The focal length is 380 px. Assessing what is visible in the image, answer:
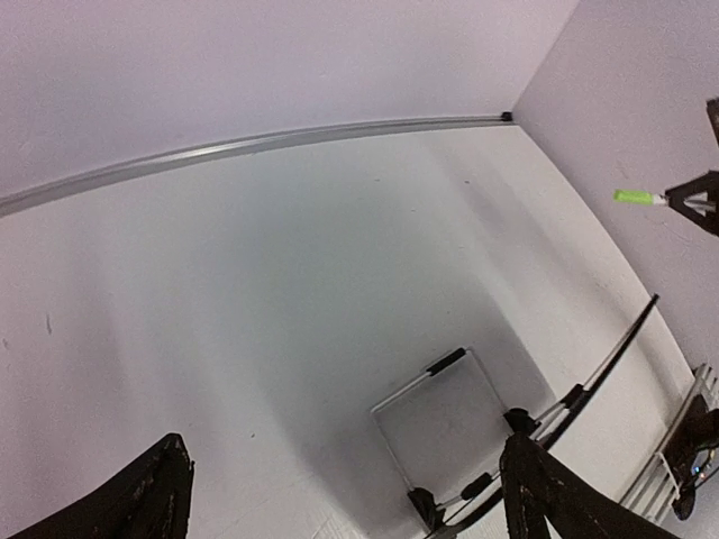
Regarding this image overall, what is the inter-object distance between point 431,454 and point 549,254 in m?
0.401

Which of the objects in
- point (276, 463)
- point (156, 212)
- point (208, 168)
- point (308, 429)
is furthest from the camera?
point (208, 168)

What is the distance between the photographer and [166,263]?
1.365 feet

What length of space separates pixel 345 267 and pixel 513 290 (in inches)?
9.96

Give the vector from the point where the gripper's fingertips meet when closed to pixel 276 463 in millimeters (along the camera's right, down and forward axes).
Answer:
(-71, 142, 238)

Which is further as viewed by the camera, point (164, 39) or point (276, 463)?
point (164, 39)

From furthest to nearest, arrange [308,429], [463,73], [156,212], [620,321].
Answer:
1. [463,73]
2. [620,321]
3. [156,212]
4. [308,429]

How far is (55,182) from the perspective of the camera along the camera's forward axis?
0.442 metres

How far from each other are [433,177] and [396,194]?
90mm

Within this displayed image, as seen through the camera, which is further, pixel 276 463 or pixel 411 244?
pixel 411 244

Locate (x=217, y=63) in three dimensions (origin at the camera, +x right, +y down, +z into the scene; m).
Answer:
(-0.178, -0.268, 0.446)

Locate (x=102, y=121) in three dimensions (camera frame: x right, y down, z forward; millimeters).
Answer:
(-337, -192, 423)

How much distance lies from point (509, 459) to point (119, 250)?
1.505 ft

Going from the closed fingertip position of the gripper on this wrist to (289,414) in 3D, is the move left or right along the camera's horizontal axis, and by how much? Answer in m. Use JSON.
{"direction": "left", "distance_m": 0.061}

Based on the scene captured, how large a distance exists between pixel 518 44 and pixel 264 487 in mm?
861

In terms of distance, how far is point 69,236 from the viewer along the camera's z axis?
396mm

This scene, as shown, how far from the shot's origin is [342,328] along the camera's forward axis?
429 millimetres

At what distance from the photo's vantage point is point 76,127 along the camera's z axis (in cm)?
40.5

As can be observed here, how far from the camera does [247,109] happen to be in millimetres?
534

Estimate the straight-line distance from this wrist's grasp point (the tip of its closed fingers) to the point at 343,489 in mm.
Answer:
293

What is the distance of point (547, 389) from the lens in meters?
0.448

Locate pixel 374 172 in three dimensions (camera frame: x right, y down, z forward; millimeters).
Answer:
(39, -141, 585)

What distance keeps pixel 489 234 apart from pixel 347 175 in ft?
0.785

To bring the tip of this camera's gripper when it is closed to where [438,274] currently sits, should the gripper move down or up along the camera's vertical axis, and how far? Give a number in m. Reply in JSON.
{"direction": "up", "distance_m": 0.036}

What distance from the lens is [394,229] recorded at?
0.530 m

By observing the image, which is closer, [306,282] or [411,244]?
[306,282]

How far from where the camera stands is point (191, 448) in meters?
0.317
